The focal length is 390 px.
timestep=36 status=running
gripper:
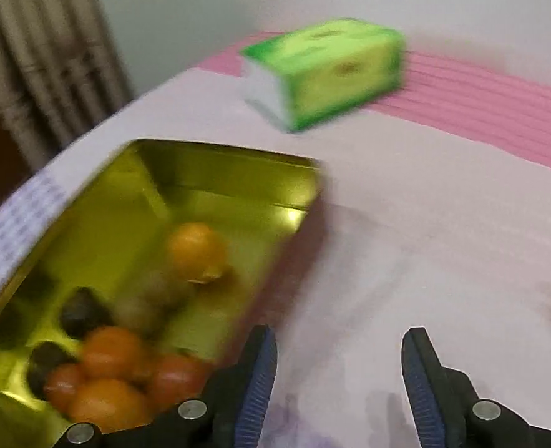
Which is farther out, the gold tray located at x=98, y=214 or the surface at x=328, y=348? The gold tray located at x=98, y=214 is the more distant one.
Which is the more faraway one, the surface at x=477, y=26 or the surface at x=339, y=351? Looks like the surface at x=477, y=26.
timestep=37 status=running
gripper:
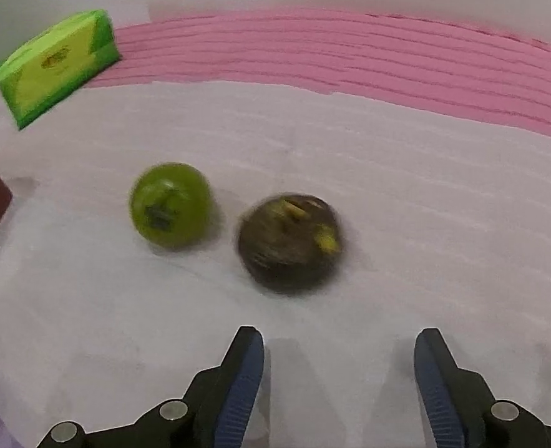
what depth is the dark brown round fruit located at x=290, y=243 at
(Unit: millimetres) About 135 mm.
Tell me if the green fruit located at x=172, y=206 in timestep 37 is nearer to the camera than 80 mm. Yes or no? no
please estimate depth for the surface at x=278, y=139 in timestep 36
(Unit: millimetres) Roughly 337 mm.
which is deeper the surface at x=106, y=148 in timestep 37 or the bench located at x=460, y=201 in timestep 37 The surface at x=106, y=148 in timestep 37, it's more distant.
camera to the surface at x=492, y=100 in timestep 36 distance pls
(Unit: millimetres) Approximately 321 mm.
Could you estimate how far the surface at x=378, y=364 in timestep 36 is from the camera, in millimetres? 178 mm.
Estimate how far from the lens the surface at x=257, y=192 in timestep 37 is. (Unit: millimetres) The camera is 185 mm from the surface at x=257, y=192 in timestep 37.
